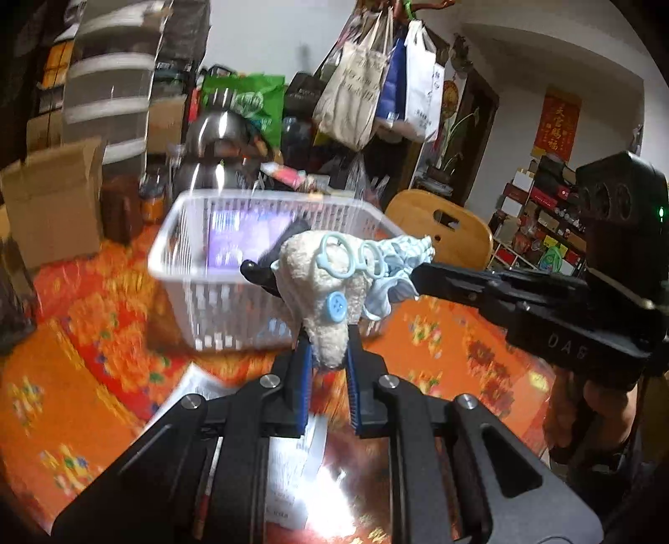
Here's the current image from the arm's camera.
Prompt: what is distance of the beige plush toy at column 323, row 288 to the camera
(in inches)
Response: About 4.4 inches

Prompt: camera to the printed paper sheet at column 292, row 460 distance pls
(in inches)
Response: About 6.8 inches

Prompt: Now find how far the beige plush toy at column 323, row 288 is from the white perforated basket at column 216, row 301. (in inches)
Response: About 5.5 inches

